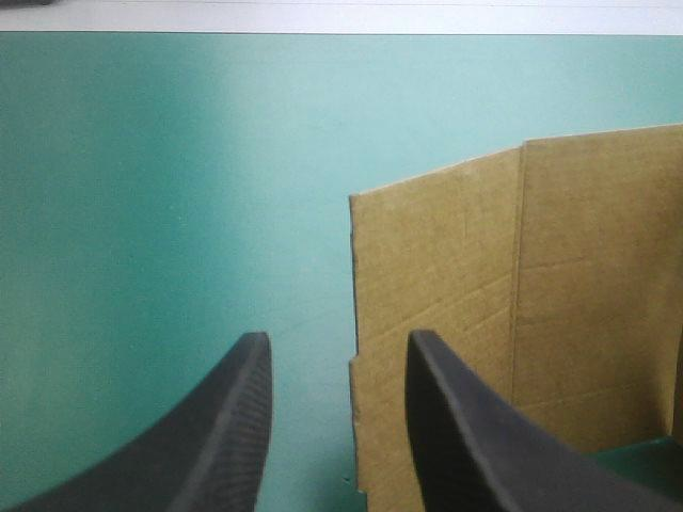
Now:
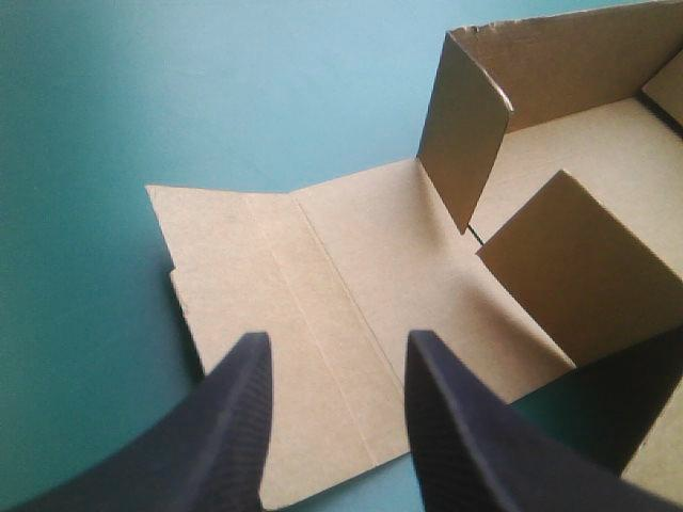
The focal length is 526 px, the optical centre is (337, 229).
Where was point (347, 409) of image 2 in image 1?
hidden
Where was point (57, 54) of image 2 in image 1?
[205, 97]
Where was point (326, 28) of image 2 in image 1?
[440, 82]
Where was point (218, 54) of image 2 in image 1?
[341, 102]
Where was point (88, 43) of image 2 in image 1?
[230, 88]
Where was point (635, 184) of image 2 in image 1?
out of view
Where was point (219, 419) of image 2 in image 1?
on the gripper
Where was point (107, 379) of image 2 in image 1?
hidden
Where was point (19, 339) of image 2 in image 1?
[167, 340]
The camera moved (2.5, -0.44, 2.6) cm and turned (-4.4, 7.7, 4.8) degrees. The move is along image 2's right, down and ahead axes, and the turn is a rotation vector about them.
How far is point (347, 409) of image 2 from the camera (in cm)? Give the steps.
Same point in image 1: hidden, so can't triangulate
Depth by eye ≈ 25.6 cm
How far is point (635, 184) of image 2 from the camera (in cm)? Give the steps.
Same point in image 1: out of view, so can't triangulate
Depth by eye ≈ 37.5 cm
